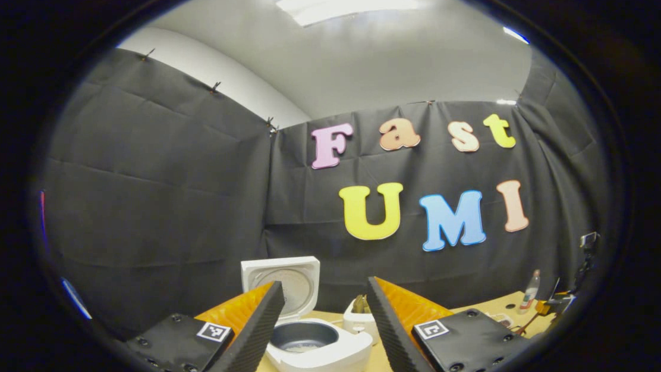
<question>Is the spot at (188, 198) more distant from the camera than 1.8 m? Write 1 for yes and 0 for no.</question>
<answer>0</answer>
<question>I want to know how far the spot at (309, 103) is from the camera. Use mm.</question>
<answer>approx. 2976 mm</answer>
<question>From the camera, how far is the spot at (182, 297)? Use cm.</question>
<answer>approx. 51.9 cm</answer>
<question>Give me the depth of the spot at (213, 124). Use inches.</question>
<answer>approx. 37.0 in</answer>
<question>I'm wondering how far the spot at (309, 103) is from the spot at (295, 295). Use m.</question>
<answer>approx. 3.196 m</answer>
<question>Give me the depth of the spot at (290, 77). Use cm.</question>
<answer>approx. 235.9 cm</answer>
